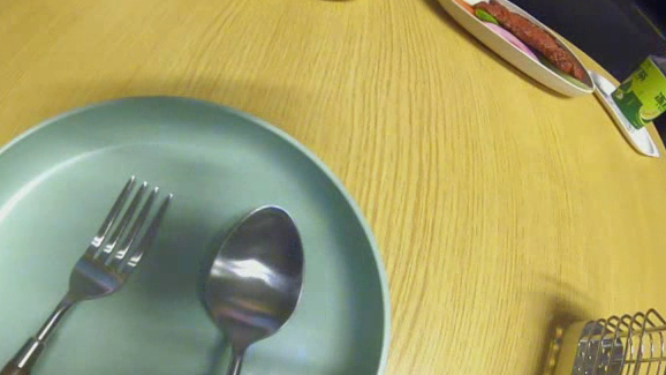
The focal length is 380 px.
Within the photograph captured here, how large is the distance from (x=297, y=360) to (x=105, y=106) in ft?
0.515

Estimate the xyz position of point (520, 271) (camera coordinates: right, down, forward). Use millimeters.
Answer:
(117, 47, 206)

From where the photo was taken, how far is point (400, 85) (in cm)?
25.5

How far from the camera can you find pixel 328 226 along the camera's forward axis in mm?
165

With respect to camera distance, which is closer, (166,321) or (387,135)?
(166,321)

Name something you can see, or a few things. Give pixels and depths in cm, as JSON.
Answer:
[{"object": "spoon", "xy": [248, 294], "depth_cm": 14.0}, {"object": "worktop", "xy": [472, 230], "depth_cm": 20.8}, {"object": "fork", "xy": [59, 309], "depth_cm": 11.7}, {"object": "plate", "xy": [0, 287], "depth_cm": 11.5}]

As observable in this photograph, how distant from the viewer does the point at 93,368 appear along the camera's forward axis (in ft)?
0.375

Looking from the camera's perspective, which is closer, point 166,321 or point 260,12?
point 166,321

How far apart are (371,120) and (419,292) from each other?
0.377 feet

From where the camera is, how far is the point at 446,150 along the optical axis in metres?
0.234

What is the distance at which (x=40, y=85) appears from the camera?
185mm

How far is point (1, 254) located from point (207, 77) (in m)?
0.162

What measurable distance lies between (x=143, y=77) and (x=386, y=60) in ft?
0.550

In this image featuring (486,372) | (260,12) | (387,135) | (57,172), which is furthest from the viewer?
(260,12)

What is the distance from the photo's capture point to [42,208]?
13.8 centimetres

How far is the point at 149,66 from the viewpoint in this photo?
0.690 ft

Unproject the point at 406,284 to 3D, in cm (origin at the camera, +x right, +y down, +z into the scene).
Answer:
(3.8, 5.1, 17.9)

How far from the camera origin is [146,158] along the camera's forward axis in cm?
16.5
